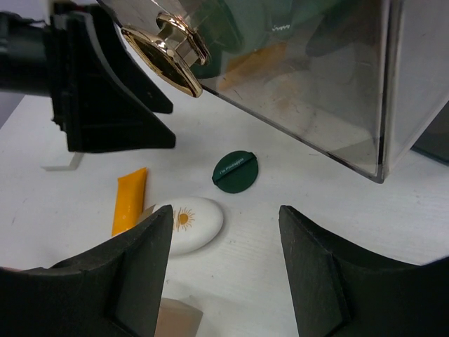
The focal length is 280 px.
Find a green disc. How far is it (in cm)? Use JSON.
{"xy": [236, 172], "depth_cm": 29.8}
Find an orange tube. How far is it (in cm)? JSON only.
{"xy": [131, 184], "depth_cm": 34.7}
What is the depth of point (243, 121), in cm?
33.7
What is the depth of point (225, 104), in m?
0.363
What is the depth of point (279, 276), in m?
0.235
